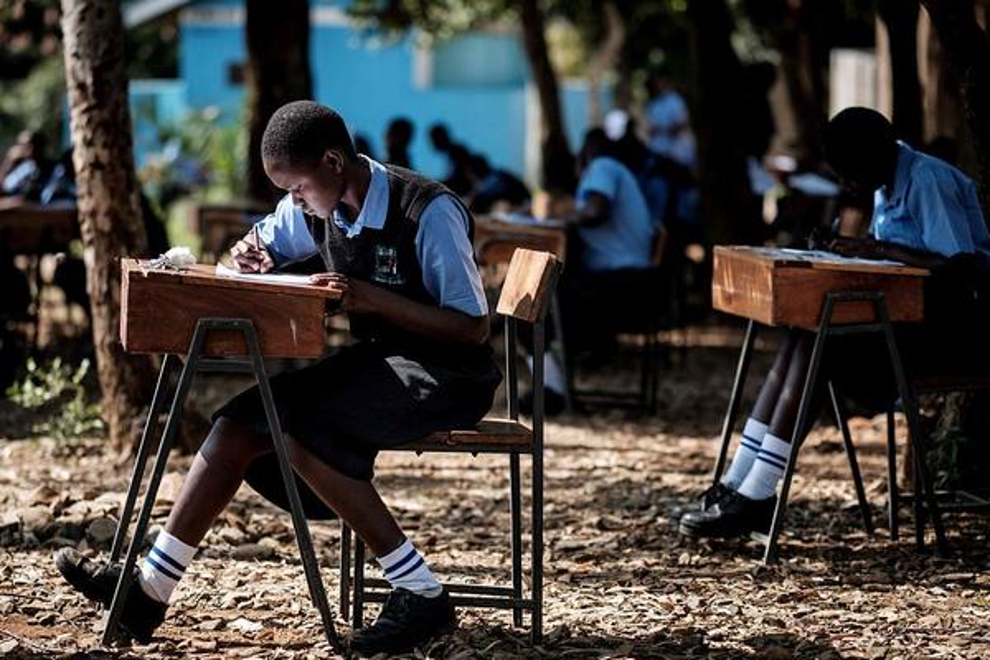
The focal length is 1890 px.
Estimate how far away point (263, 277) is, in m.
5.180
